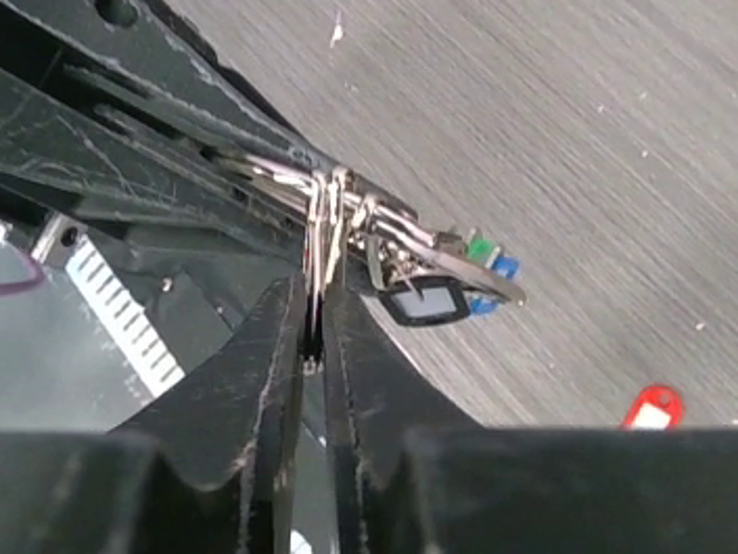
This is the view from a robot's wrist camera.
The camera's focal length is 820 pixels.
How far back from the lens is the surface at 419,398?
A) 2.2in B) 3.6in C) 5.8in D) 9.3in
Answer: B)
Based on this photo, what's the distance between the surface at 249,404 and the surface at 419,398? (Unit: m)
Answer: 0.019m
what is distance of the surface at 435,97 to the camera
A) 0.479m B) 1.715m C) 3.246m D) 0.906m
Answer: A)
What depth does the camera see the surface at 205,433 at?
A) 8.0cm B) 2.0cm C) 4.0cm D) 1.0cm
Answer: A)
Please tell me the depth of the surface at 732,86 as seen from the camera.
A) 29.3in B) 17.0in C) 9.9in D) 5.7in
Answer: B)
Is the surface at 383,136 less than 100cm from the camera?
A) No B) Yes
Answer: B)
